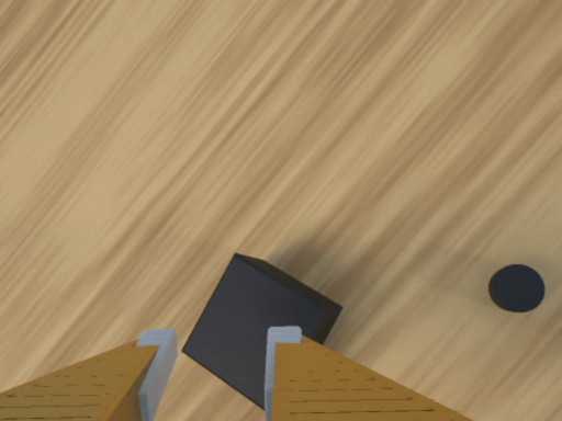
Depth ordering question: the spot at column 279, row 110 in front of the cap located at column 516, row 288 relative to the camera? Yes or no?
No
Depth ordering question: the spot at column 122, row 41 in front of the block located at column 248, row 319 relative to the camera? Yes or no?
No
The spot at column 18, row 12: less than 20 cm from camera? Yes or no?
No
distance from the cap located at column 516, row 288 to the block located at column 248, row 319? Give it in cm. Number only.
8.4
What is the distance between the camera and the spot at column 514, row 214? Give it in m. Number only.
0.175
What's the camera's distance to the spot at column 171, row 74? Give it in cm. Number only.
22.7
